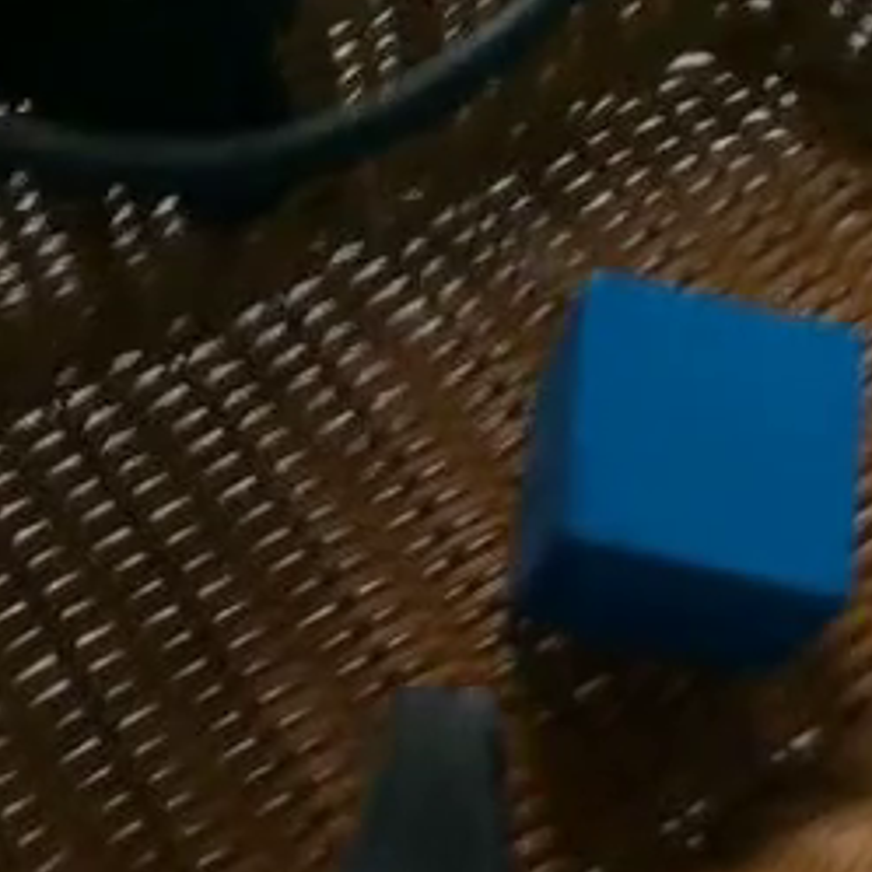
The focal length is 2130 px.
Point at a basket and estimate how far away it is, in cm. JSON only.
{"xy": [1, 541], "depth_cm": 43.6}
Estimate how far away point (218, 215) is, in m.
0.43
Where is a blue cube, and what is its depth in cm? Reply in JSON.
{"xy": [695, 453], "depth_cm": 35.3}
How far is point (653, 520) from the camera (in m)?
0.35
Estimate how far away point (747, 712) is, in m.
0.41
